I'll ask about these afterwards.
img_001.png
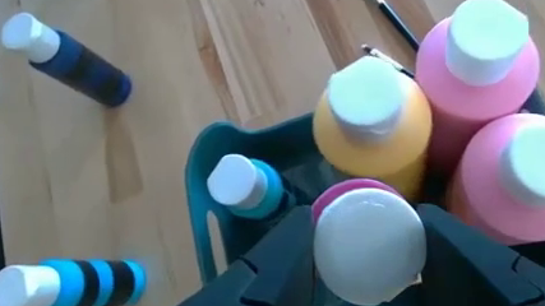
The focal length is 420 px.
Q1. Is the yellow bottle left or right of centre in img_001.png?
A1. right

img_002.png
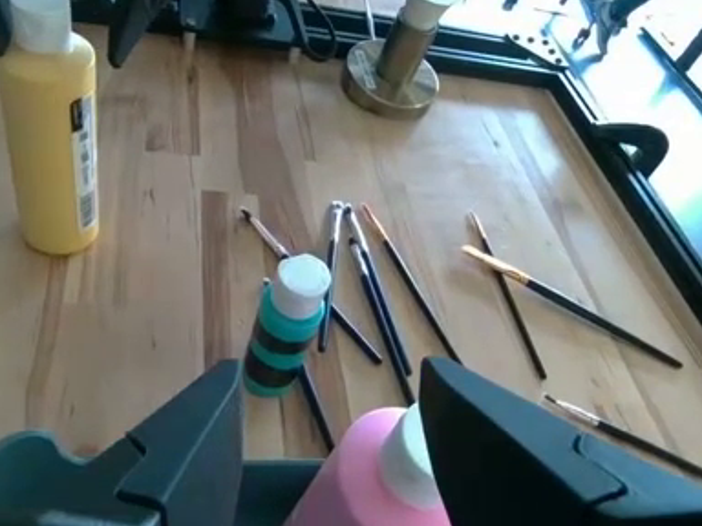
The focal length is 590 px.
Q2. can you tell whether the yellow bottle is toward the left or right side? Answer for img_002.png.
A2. left

